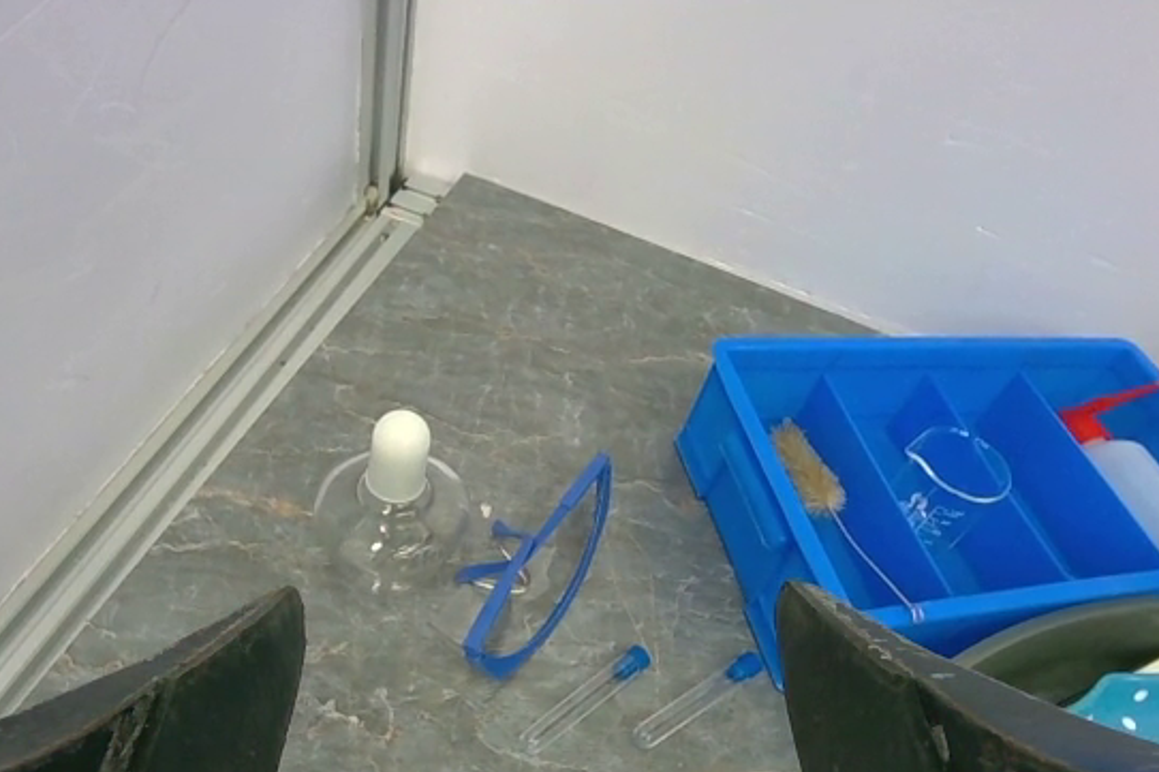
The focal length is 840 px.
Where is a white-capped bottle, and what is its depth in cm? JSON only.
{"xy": [400, 501], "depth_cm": 41.1}
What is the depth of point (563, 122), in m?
0.660
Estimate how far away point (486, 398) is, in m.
0.552
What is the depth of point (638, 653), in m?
0.444
